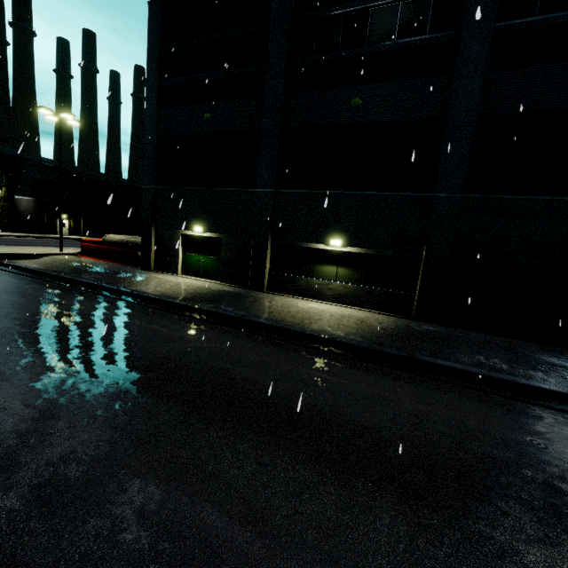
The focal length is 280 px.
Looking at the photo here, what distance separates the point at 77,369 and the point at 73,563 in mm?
3813

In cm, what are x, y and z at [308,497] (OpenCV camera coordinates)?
(27, 239, 318)

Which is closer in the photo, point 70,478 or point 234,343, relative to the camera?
point 70,478

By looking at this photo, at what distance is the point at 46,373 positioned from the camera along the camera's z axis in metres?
5.16

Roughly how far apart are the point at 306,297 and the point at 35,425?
36.5 ft

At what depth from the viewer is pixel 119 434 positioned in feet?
12.6

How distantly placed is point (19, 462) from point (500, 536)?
5.33 metres

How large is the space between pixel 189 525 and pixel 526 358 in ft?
32.8

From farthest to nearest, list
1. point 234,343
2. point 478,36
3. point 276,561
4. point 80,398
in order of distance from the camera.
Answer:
1. point 478,36
2. point 234,343
3. point 80,398
4. point 276,561

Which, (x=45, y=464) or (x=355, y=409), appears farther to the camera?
(x=355, y=409)

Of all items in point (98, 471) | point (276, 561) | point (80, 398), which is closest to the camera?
point (276, 561)

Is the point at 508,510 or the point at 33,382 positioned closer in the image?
the point at 508,510

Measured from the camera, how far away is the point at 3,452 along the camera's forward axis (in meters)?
3.36

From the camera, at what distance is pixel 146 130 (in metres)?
16.8

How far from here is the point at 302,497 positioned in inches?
125

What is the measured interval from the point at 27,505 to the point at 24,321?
658cm

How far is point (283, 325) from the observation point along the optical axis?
866 centimetres

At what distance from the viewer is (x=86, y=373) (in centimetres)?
530

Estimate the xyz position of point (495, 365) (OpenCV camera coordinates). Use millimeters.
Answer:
(6108, 2343, 8195)

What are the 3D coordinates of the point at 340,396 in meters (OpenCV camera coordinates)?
(1.08, 2.14, 5.43)

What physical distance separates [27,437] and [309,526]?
3.63 meters

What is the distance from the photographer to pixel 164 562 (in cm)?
242

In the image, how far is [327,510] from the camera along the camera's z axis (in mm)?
3047
